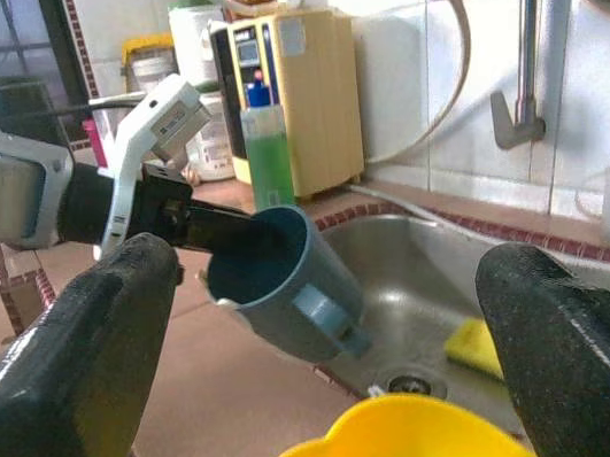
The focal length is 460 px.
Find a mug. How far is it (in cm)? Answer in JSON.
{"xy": [299, 295], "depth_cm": 26.4}
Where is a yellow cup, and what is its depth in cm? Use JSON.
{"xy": [403, 454], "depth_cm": 21.8}
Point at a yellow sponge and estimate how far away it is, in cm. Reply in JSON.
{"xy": [469, 345], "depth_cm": 57.8}
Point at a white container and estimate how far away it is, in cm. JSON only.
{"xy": [191, 16], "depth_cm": 86.7}
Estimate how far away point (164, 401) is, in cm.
36.2
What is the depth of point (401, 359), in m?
0.615
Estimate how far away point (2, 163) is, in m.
0.224
